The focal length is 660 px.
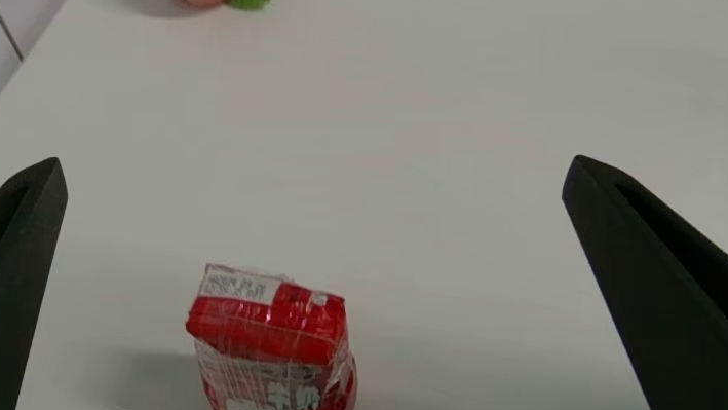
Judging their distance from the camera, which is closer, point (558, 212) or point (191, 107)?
point (558, 212)

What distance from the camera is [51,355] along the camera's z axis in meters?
0.292

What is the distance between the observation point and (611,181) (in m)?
0.117

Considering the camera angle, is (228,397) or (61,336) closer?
(228,397)

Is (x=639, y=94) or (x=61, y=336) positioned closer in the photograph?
(x=61, y=336)

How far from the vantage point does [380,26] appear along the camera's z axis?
0.425 metres

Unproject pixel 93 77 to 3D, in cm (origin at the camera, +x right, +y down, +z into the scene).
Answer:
(-17.5, -8.3, 40.9)

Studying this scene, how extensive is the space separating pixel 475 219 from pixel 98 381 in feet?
0.634

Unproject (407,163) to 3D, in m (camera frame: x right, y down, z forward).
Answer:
(0.021, -0.022, 0.355)

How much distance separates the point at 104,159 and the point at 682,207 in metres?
0.300

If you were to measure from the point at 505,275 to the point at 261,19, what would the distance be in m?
0.239

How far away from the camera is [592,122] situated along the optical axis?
0.367m

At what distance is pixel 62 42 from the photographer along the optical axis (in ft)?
1.420

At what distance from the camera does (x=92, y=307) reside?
0.307m

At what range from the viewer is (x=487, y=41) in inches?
16.13

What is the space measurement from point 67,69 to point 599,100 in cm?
32.5

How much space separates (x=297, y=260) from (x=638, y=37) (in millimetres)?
241

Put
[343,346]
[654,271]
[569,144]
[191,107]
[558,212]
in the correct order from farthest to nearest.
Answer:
[191,107], [569,144], [558,212], [343,346], [654,271]

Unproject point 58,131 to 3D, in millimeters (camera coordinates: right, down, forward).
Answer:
(-186, -45, 382)

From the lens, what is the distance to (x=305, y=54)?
1.347 feet

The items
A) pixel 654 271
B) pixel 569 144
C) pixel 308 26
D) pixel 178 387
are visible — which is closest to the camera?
pixel 654 271

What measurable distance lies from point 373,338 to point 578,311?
0.089 metres

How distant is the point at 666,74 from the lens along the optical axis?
0.387 m
